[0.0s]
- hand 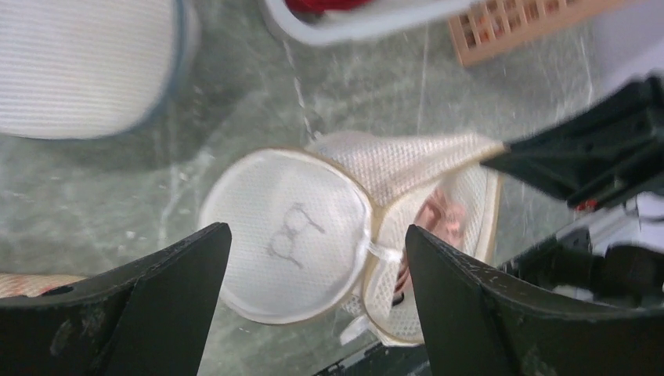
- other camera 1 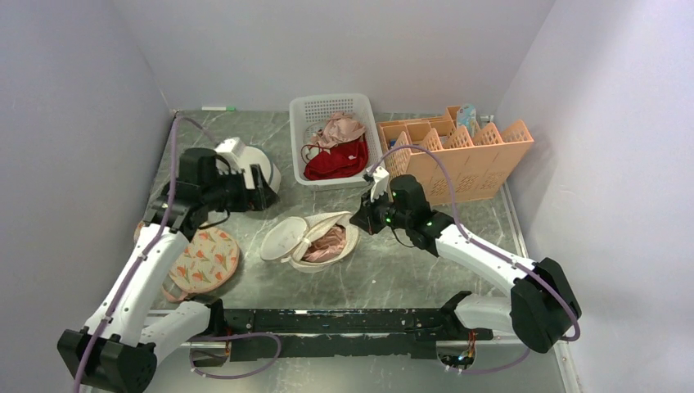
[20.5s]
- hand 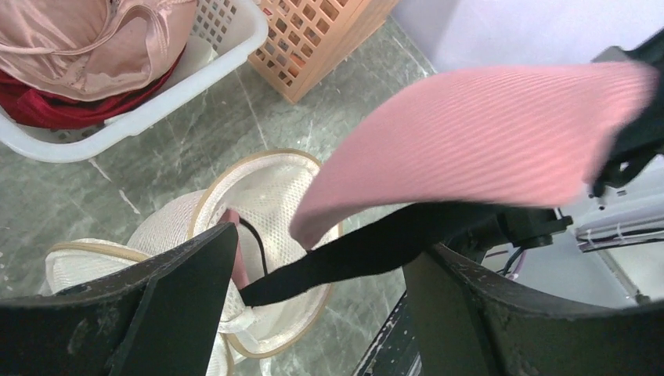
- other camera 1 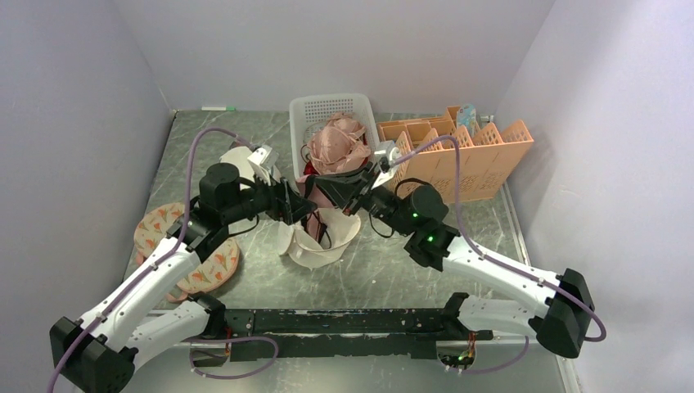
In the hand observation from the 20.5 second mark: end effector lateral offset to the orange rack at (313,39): Left 0.7 inches.
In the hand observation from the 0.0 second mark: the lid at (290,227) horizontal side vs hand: Left.
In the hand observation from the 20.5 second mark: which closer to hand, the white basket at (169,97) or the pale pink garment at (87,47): The white basket.
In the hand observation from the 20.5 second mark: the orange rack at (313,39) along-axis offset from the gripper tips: 12.0 inches.
